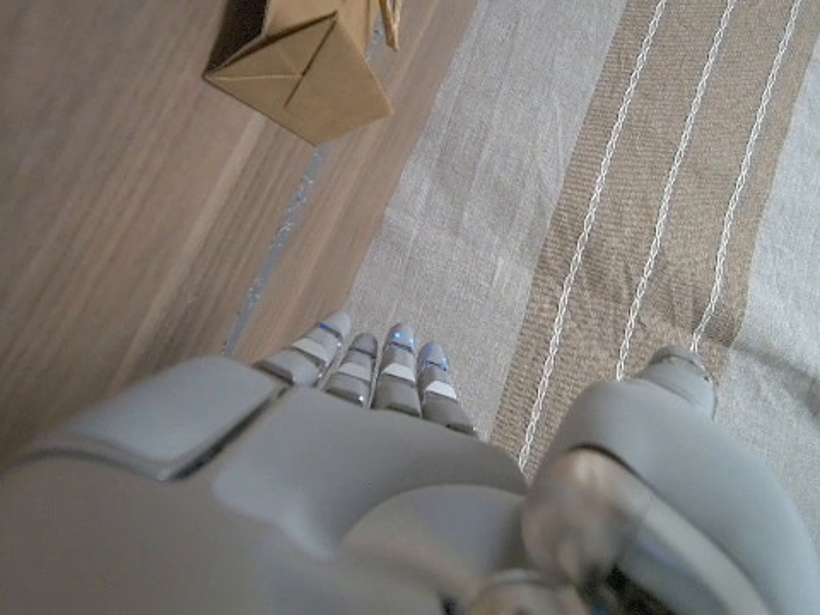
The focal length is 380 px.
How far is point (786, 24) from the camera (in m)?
0.639
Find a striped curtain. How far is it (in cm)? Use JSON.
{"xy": [679, 204], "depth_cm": 59.4}
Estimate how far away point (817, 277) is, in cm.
61.3
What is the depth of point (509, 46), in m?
0.591
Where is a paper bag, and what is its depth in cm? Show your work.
Position in the image: (301, 62)
Edges: (207, 72), (373, 72)
Span in pixels = 373 − 207 = 166 px
Physical span ≈ 8.1 cm
Depth = focal length × physical span ÷ span in pixels = 380 × 8.1 ÷ 166 = 18.5 cm
